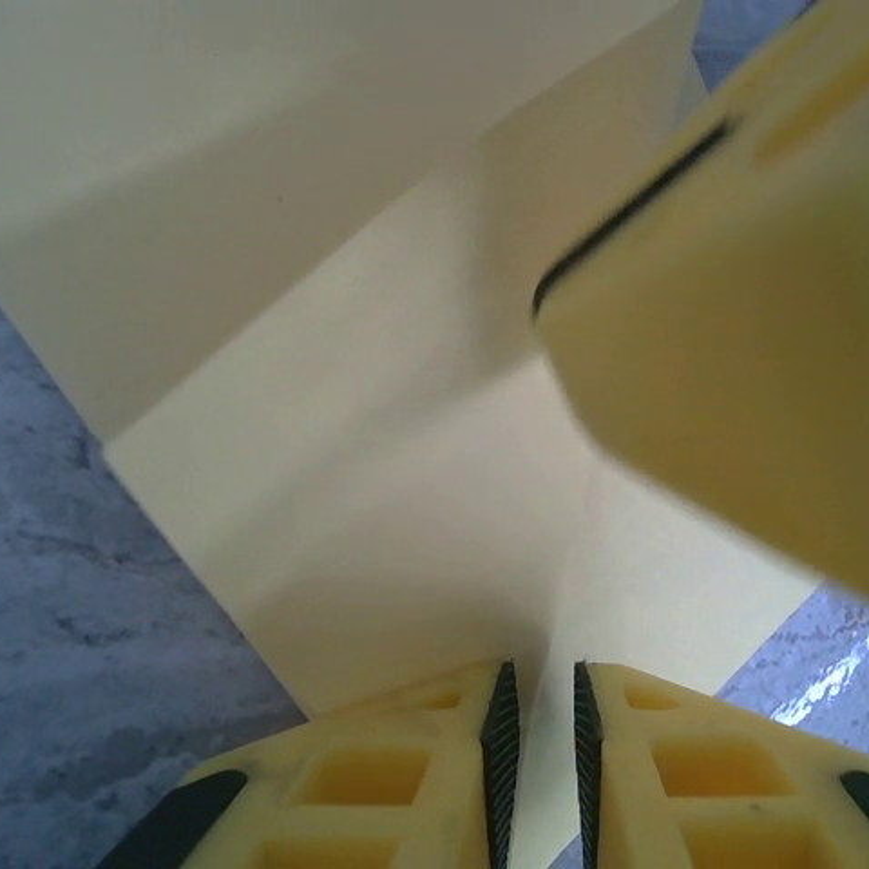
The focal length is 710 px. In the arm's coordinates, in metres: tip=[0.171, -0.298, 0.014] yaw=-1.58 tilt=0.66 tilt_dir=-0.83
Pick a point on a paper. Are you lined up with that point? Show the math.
Paper: at (362, 453)
Spot straight below the gripper: (527, 693)
Gap right in the picture: about -0.023 m
Gap up in the picture: about 0.033 m
Picture right, in the arm's axes = (cos(yaw), sin(yaw)) = (cos(-1.58), sin(-1.58)) = (-0.009, -1.000)
Picture up, in the arm's axes = (-sin(yaw), cos(yaw)) = (1.000, -0.009)
Move = gap right * picture right + gap up * picture up = -0.023 * (-0.009, -1.000) + 0.033 * (1.000, -0.009) = (0.033, 0.023) m
Target = tip + move = (0.171, -0.298) + (0.033, 0.023) = (0.204, -0.275) m
Length of the move = sqrt(0.033^2 + 0.023^2) = 0.040 m
Lined up (within 0.02 m)? 0.040 >= 0.02, so no
